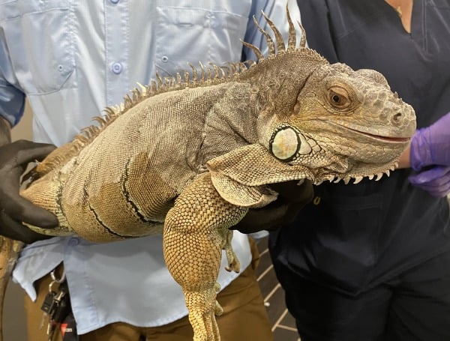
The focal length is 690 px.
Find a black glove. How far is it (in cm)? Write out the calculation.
Position in the image: (277, 207)
Endpoints: (241, 231), (312, 185)
Apparent size = √((312 - 241)² + (231 - 185)²) = 85 px
True size ≈ 10.4 cm
Distance = focal length · true size / apparent size = 690 · 10.4 / 85 = 84.4 cm
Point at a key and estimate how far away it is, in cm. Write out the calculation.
Position in the image: (47, 306)
Endpoints: (40, 328), (52, 291)
Apparent size = √((52 - 40)² + (328 - 291)²) = 39 px
True size ≈ 5.7 cm
Distance = focal length · true size / apparent size = 690 · 5.7 / 39 = 100.8 cm
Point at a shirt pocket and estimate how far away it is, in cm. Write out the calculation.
Position in the image: (195, 35)
Endpoints: (155, 44), (245, 31)
Apparent size = √((245 - 155)² + (44 - 31)²) = 91 px
True size ≈ 12.7 cm
Distance = focal length · true size / apparent size = 690 · 12.7 / 91 = 96.3 cm
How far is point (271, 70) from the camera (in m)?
0.762
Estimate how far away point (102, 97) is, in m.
0.986
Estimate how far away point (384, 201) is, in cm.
115.1
